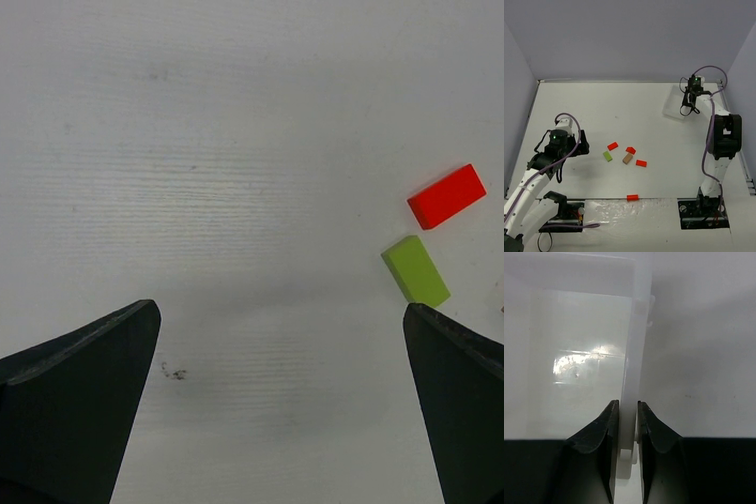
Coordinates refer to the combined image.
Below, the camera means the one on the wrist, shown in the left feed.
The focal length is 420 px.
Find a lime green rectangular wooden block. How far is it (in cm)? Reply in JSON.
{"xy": [415, 270], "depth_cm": 28.1}
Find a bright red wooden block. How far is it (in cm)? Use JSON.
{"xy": [446, 196], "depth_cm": 28.4}
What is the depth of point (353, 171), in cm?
28.3
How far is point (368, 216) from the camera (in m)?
0.286
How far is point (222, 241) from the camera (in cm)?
26.6
